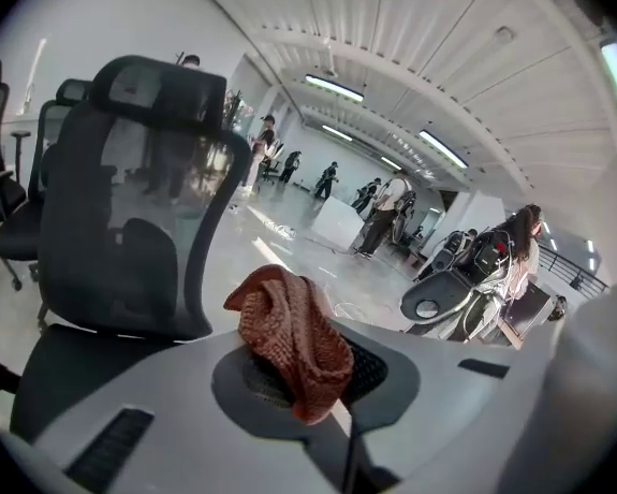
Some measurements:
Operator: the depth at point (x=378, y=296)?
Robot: I'd estimate 1.951 meters.
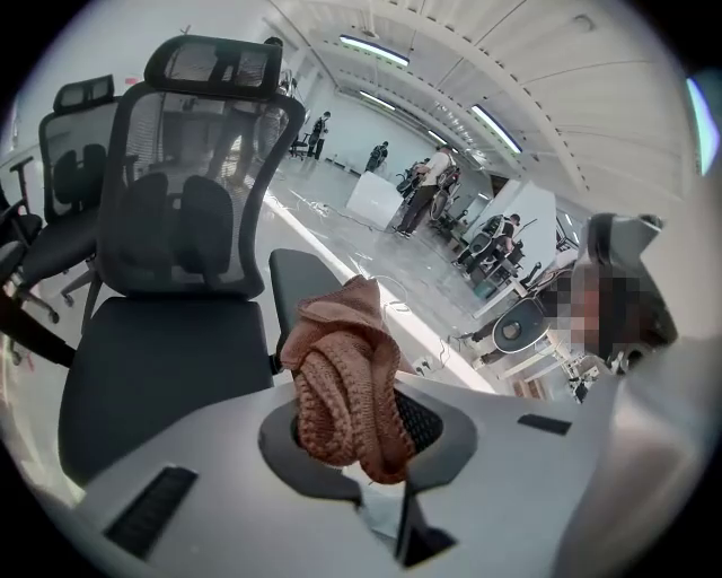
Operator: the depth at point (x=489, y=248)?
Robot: I'd estimate 2.735 meters.
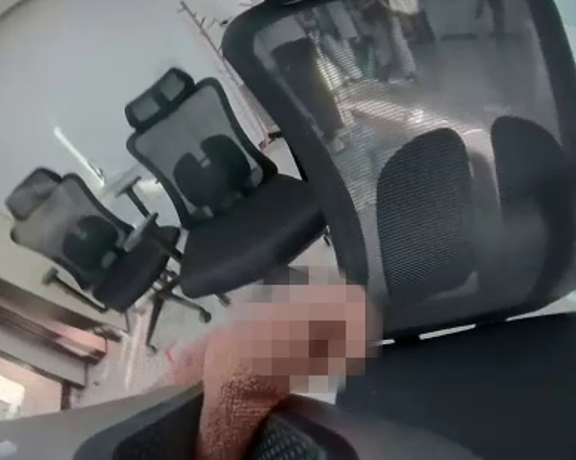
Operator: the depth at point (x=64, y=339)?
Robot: I'd estimate 0.897 meters.
